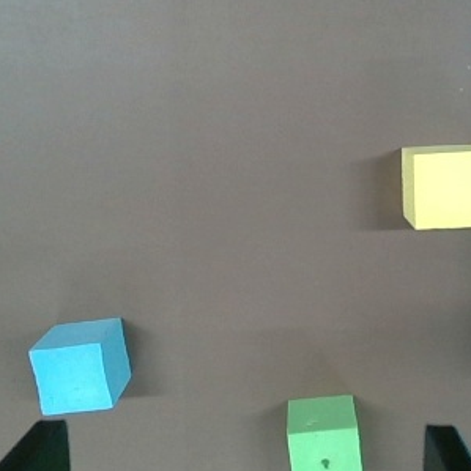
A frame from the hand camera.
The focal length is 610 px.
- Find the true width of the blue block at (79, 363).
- 8.1 centimetres.
